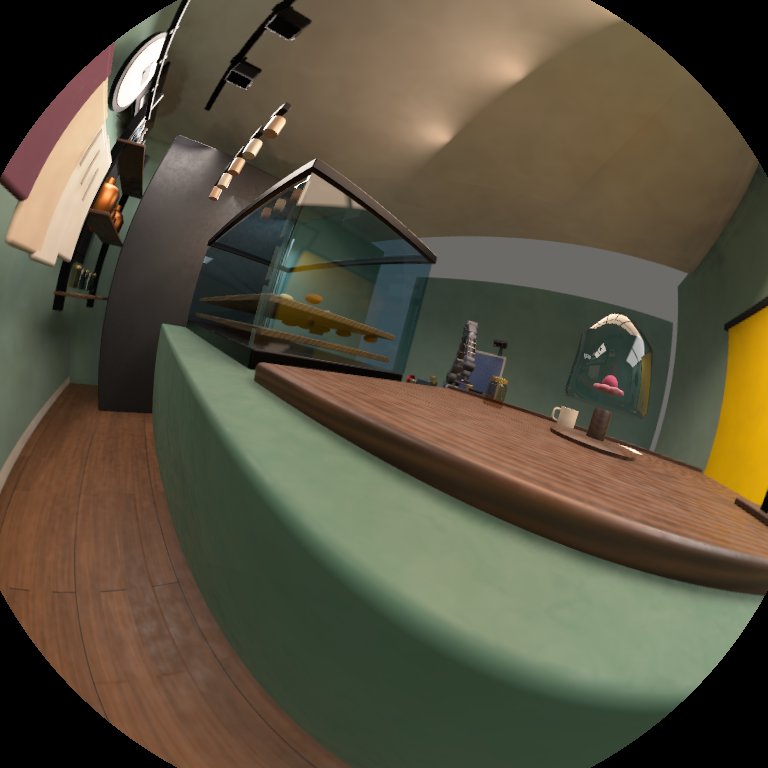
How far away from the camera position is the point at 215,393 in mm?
423

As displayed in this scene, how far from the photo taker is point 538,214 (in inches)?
87.53

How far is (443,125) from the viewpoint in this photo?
142.3 centimetres

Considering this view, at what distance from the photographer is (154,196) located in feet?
4.32

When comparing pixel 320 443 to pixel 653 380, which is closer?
pixel 320 443

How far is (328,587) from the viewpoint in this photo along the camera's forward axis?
155 millimetres

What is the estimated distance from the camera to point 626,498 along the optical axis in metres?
0.22

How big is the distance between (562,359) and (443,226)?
3.18 m

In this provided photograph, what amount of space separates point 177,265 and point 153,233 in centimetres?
44.0

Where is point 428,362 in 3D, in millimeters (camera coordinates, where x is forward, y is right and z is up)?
(5881, 1008, 487)

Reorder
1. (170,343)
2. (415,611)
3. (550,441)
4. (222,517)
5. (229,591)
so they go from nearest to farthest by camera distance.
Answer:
(415,611)
(222,517)
(229,591)
(550,441)
(170,343)

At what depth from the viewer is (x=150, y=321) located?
174.3 cm

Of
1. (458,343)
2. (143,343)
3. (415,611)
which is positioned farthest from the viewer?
(458,343)

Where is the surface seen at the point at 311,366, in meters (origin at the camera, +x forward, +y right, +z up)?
(0.926, -0.263, 0.063)

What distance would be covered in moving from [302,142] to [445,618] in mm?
3410

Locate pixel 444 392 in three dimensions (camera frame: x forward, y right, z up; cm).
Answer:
(117.0, 27.4, -3.9)

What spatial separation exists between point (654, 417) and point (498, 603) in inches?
216.51

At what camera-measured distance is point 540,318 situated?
4.39 meters

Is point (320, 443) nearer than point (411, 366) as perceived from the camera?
Yes

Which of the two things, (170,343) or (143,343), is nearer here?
(170,343)

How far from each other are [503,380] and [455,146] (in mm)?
2263

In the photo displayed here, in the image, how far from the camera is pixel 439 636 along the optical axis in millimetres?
103

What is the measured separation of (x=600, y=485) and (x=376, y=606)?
1.128 ft
